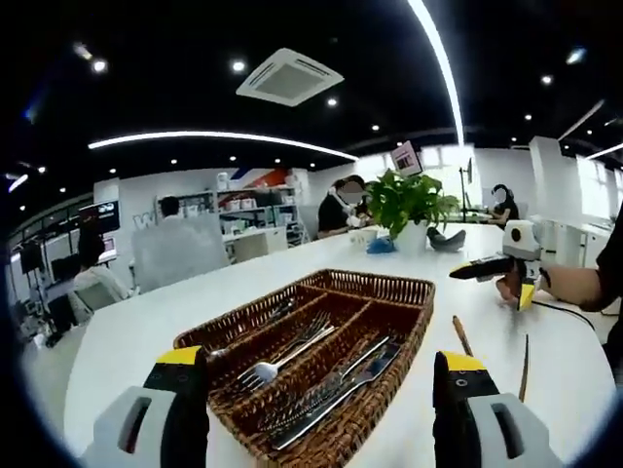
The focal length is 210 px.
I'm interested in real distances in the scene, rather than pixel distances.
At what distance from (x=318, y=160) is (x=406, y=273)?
4.93 m

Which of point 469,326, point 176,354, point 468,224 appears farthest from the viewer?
point 468,224

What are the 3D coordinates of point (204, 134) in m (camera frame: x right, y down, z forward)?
(-1.862, -1.861, 2.481)

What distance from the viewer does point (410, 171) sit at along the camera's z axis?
5.983 ft

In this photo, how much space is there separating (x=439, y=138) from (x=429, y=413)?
15.781 ft

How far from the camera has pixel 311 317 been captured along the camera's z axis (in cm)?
31.4

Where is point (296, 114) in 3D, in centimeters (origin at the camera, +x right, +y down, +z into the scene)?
(-40.3, -213.5, 268.2)

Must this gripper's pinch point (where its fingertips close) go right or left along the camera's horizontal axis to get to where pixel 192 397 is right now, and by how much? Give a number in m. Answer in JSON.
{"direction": "left", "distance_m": 0.047}

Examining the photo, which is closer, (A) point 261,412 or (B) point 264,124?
(A) point 261,412

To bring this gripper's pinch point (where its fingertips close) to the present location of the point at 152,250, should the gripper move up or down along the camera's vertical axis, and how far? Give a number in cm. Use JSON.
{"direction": "up", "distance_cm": 5.7}

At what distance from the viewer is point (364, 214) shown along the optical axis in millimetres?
1548

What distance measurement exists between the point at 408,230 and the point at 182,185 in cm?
403.9

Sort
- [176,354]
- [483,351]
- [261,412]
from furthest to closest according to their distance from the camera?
[483,351]
[261,412]
[176,354]

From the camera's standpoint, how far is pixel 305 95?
6.047ft

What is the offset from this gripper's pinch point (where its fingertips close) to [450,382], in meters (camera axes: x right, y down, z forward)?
(0.059, 0.008, -0.060)

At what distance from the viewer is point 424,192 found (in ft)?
2.04

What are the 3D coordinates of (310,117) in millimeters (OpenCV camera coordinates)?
(-199, -2188, 2849)

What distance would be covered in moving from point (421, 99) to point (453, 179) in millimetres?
1917

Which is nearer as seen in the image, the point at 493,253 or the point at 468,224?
the point at 493,253

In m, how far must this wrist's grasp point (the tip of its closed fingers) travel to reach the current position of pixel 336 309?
0.21

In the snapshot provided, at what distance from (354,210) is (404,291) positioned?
1288 millimetres

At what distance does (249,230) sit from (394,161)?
2.31 meters

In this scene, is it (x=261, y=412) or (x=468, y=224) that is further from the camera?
(x=468, y=224)

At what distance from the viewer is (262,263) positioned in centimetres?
80.4

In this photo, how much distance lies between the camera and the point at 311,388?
7.26 inches

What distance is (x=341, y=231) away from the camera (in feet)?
4.91

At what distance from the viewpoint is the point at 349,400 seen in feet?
0.54
